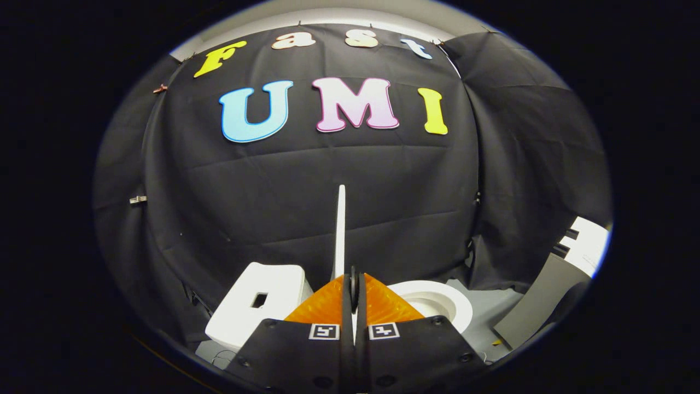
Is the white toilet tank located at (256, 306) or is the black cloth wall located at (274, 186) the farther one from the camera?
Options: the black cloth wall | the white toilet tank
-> the black cloth wall
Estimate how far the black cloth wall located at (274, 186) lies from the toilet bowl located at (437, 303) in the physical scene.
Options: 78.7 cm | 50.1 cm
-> 78.7 cm
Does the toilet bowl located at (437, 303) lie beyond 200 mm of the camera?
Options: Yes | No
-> Yes
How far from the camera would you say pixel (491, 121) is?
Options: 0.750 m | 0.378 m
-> 0.750 m
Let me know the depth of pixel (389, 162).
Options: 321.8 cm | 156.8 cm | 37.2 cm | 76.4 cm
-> 76.4 cm
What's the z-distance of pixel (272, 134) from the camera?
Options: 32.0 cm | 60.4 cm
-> 60.4 cm
